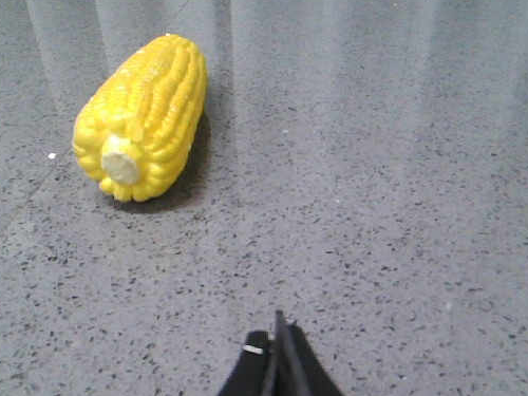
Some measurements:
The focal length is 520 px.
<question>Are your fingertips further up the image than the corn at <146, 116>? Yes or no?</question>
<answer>No.</answer>
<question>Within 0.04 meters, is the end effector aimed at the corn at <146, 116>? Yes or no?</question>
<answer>no</answer>
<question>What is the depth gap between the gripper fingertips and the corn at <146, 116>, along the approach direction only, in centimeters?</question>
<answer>13 centimeters from the fingertips.</answer>
